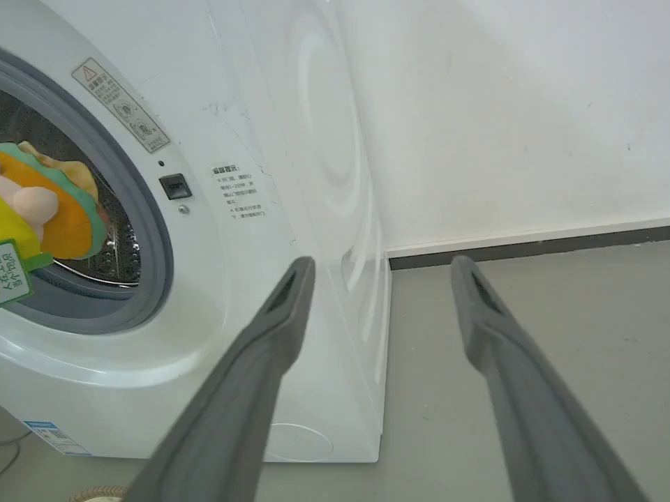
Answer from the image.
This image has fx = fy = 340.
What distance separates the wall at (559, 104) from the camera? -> The depth is 64.4 centimetres.
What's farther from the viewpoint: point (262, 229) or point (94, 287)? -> Point (94, 287) is further away.
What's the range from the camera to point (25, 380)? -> 53.6 centimetres.
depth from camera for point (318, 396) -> Maybe 43.3 centimetres.
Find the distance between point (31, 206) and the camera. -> 32.6 centimetres or so.
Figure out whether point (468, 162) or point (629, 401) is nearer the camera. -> The closer one is point (629, 401).
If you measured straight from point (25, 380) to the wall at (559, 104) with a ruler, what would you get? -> Estimated: 103.6 centimetres.
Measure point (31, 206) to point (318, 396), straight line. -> Just about 34.9 centimetres.
